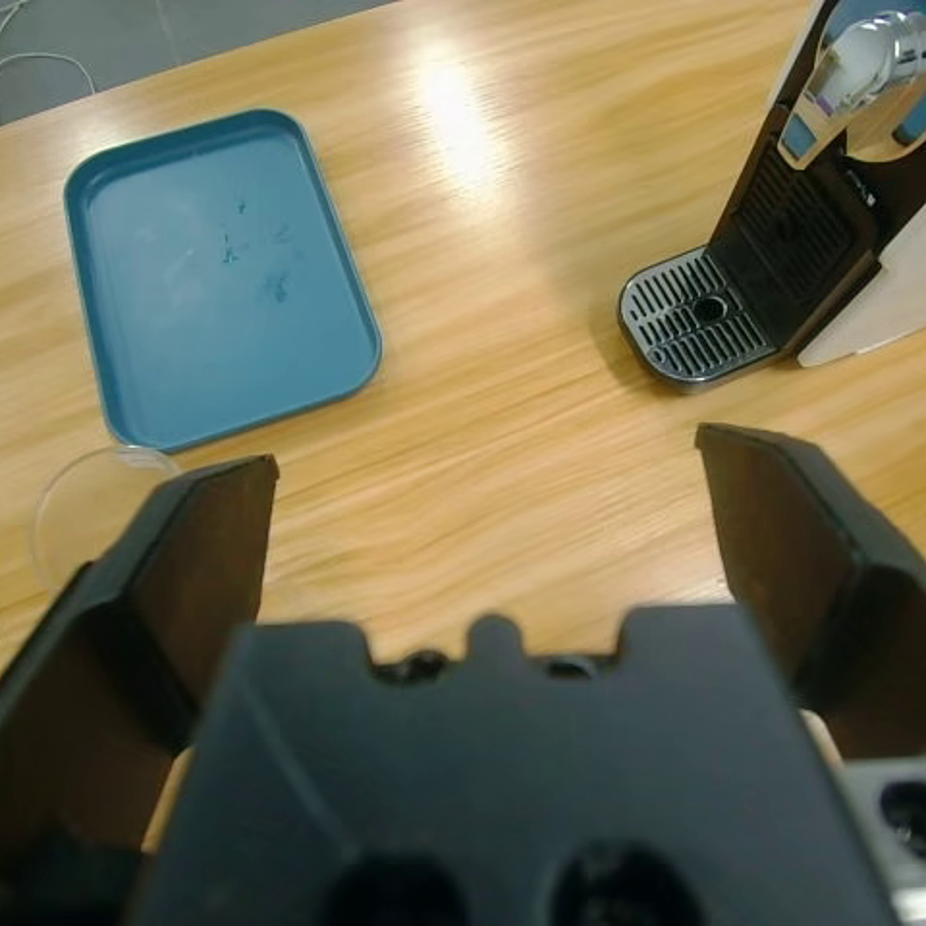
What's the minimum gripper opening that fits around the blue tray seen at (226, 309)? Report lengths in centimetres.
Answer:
17.0 centimetres
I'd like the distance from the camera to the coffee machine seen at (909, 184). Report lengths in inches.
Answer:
8.9 inches
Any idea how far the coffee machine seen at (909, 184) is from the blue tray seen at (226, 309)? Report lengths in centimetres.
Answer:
36.5 centimetres
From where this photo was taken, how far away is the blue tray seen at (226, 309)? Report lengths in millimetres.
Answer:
370 millimetres
